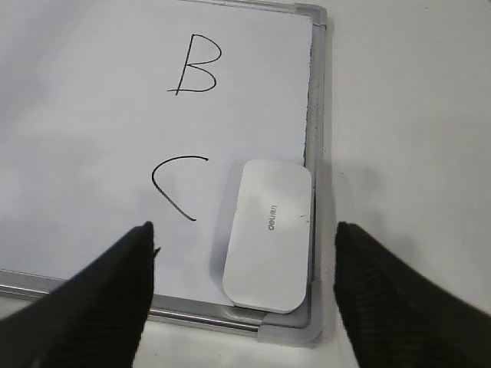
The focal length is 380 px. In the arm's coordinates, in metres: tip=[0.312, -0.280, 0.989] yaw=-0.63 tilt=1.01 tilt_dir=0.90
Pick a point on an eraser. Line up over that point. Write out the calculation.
Eraser: at (268, 233)
Spot straight below the gripper: (224, 345)
Error right in the picture ≈ 0.031 m
Error up in the picture ≈ 0.072 m
Picture right, in the arm's axes = (cos(yaw), sin(yaw)) = (cos(-0.63), sin(-0.63)) = (0.808, -0.589)
Picture up, in the arm's axes = (-sin(yaw), cos(yaw)) = (0.589, 0.808)
Move = error right × picture right + error up × picture up = 0.031 × (0.808, -0.589) + 0.072 × (0.589, 0.808) = (0.067, 0.040) m
Target = tip + move = (0.312, -0.280) + (0.067, 0.040) = (0.379, -0.240) m
Length of the move = √(0.067² + 0.040²) = 0.078 m
Lined up already (within 0.02 m)? 0.078 ≥ 0.02, so no
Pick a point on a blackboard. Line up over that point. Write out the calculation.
Blackboard: at (77, 115)
Spot straight below the gripper: (224, 345)
Error right in the picture ≈ -0.158 m
Error up in the picture ≈ 0.223 m
Picture right, in the arm's axes = (cos(yaw), sin(yaw)) = (cos(-0.63), sin(-0.63)) = (0.808, -0.589)
Picture up, in the arm's axes = (-sin(yaw), cos(yaw)) = (0.589, 0.808)
Move = error right × picture right + error up × picture up = -0.158 × (0.808, -0.589) + 0.223 × (0.589, 0.808) = (0.004, 0.273) m
Target = tip + move = (0.312, -0.280) + (0.004, 0.273) = (0.316, -0.007) m
Length of the move = √(0.004² + 0.273²) = 0.273 m
Lined up already (within 0.02 m)? 0.273 ≥ 0.02, so no
